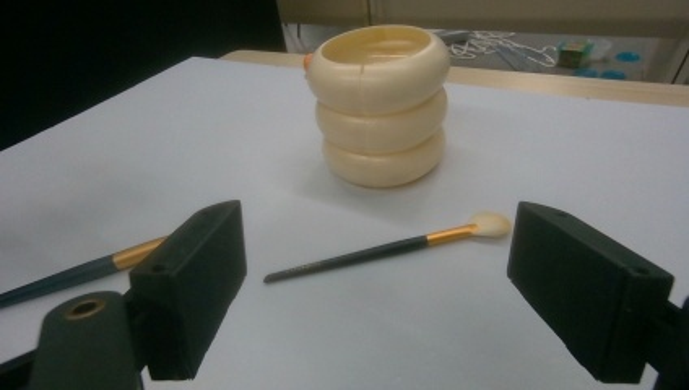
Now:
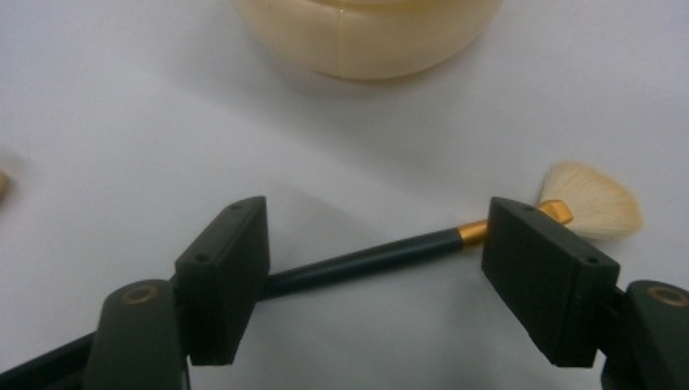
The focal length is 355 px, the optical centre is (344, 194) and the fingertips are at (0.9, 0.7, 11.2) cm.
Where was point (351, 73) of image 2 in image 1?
[378, 183]
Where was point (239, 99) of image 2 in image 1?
[327, 199]
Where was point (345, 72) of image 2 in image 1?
[375, 182]
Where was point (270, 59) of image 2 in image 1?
[341, 184]
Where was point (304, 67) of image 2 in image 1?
[357, 184]
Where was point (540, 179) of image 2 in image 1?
[467, 218]
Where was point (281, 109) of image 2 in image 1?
[346, 202]
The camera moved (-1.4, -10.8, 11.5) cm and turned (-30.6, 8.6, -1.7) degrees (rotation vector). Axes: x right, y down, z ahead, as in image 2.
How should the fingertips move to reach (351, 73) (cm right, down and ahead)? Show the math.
Same point in image 1: (378, 183)
Lens distortion: small
With the camera's turn undone = (378, 183) rotated by (30.6, -8.6, 1.7) degrees = (328, -31)
Parallax in y = -31 − 73 = -104 px
Pixels from centre = -31 − 194 = -225 px
Depth = (focal length × move down − pixels from centre × move ahead) ÷ parallax = (355 × (-10.8) − (-225) × 11.5) ÷ (-104) = (-3834 − (-2587.5)) ÷ (-104) = -1246.5 ÷ (-104) = 12.0 cm
Right of the camera = (x − centre x) × depth ÷ focal length = (351 − 344) × 12.0 ÷ 355 = 0.2 cm
Down from the camera = (y − centre y) × depth ÷ focal length = (73 − 194) × 12.0 ÷ 355 = -4.1 cm
From the fingertips = (right, down, depth) − fingertips = (0.2, -4.1, 12.0) − (0.9, 0.7, 11.2) = (-0.7, -4.8, 0.8) cm
Between the fingers? no
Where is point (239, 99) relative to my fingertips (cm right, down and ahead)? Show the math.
Same point in image 1: (327, 199)
Lens distortion: small
With the camera's turn undone = (327, 199) rotated by (30.6, -8.6, 1.7) degrees = (268, -13)
Parallax in y = -13 − 99 = -112 px
Pixels from centre = -13 − 194 = -207 px
Depth = (focal length × move down − pixels from centre × move ahead) ÷ parallax = (355 × (-10.8) − (-207) × 11.5) ÷ (-112) = (-3834 − (-2380.5)) ÷ (-112) = -1453.5 ÷ (-112) = 13.0 cm
Right of the camera = (x − centre x) × depth ÷ focal length = (239 − 344) × 13.0 ÷ 355 = -3.8 cm
Down from the camera = (y − centre y) × depth ÷ focal length = (99 − 194) × 13.0 ÷ 355 = -3.5 cm
From the fingertips = (right, down, depth) − fingertips = (-3.8, -3.5, 13.0) − (0.9, 0.7, 11.2) = (-4.7, -4.2, 1.8) cm
Between the fingers? no
